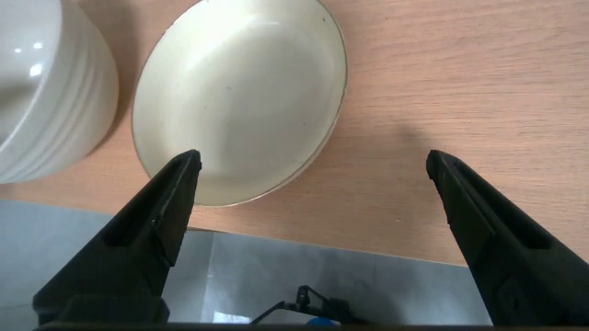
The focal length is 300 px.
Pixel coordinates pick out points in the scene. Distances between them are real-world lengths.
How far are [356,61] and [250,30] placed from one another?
0.074 meters

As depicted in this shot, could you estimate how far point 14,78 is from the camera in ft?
0.785

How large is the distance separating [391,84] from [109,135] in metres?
0.226

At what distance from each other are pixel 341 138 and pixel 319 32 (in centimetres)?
6.9

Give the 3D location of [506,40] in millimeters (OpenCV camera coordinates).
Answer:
(119, -69, 166)

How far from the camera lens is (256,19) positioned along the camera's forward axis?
7.80 inches

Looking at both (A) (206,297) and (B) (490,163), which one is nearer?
(B) (490,163)

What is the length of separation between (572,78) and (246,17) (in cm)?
18.7

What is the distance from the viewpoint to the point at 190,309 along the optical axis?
3.162 ft

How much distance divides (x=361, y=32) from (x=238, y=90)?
93 millimetres

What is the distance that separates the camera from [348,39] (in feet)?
0.659

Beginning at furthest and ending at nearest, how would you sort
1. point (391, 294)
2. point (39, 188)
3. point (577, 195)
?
point (391, 294) → point (39, 188) → point (577, 195)

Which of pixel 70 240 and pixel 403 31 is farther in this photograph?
pixel 70 240

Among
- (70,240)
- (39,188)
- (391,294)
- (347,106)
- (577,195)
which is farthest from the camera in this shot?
(391,294)

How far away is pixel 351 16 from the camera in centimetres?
20.6

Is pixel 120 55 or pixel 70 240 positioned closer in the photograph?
pixel 120 55

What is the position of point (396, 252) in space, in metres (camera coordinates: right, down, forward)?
(0.052, 0.045, 0.151)

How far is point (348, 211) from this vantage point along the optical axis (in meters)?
0.166

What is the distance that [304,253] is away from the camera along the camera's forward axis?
94.6cm

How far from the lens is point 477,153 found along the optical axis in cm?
15.3

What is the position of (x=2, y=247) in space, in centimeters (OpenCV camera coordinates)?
(-49.3, 14.2, 50.2)

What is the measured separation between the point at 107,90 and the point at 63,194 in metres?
0.112

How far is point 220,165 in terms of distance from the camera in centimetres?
20.2
